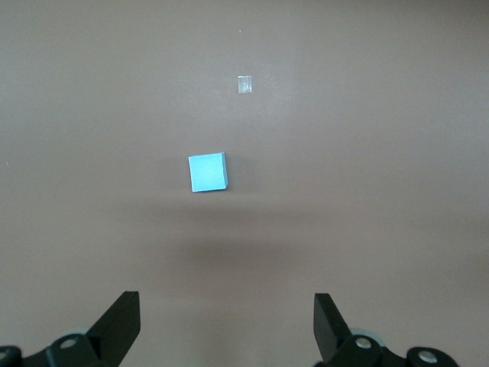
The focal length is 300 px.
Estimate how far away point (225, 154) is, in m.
0.56
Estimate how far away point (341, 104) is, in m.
0.55
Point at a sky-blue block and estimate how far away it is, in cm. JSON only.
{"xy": [208, 167], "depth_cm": 51.4}
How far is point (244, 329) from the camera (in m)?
0.62
